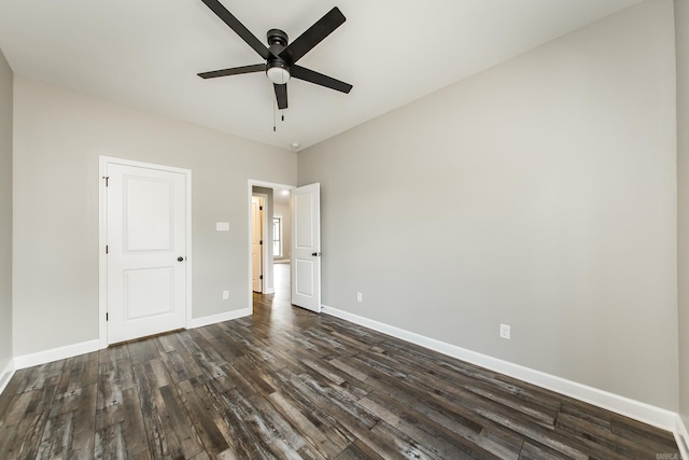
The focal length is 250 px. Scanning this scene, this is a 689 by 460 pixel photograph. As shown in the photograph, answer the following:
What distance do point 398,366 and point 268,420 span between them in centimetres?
124

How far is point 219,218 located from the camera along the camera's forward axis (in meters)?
3.73

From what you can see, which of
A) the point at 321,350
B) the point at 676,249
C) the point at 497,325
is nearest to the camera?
the point at 676,249

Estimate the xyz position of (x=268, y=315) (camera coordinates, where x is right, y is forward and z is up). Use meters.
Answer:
(-1.19, 3.98, -1.33)

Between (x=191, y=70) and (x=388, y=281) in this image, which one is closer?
(x=191, y=70)

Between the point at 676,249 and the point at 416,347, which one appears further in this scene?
the point at 416,347

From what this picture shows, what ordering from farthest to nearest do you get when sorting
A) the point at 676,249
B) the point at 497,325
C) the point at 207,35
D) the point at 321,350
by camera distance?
1. the point at 321,350
2. the point at 497,325
3. the point at 207,35
4. the point at 676,249

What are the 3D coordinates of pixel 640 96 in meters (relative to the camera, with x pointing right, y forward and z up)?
(1.98, 1.71, 0.89)

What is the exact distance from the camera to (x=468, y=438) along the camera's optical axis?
5.14 ft

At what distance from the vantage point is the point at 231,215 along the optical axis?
385 cm

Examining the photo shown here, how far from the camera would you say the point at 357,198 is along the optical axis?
3598mm

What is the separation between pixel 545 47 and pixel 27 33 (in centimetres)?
405

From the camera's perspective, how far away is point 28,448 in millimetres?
1495

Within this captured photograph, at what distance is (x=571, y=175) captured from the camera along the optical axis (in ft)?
6.42

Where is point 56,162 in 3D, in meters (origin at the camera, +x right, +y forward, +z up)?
(-2.93, 2.60, 0.69)

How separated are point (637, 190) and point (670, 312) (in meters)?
0.81

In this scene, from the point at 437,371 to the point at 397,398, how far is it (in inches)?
23.2

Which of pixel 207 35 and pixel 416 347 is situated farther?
pixel 416 347

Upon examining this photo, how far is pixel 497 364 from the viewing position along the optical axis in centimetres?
231

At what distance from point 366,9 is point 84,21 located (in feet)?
6.63

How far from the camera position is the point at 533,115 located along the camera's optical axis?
2.13 metres

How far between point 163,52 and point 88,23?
1.45 feet

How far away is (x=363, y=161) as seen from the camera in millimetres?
3531
